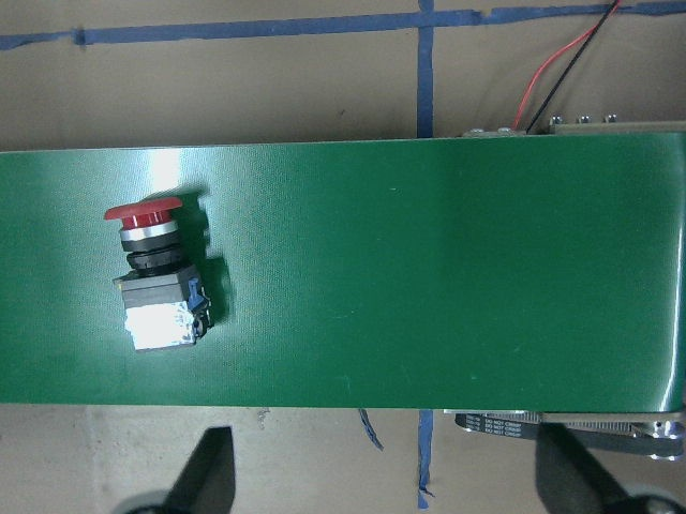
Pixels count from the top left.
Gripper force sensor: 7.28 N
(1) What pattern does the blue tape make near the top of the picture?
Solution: It makes a long horizontal line joined by a vertical line, forming a cross-like junction.
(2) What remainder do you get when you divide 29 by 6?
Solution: The remainder is 5, because 6 times 4 is 24 and 29 minus 24 is 5.
(3) camera to the spot at (59, 70) distance pls
(Unit: millimetres) Digits only.
Solution: 345
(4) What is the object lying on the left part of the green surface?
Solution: A red mushroom-head push button switch
(5) How far does the red button seen at (146, 212) lie from the point of view of this shot in millimetres? Digits only.
Solution: 263
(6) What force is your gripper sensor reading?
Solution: The gripper force sensor reads 7.28 N.
(7) If you stretched a string from the red button seen at (146, 212) straight to the spot at (59, 70), how long would it be in millimetres? Digits only.
Solution: 165
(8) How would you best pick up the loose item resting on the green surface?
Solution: I should close my fingers gently around the sides of its boxy body and lift it straight up.
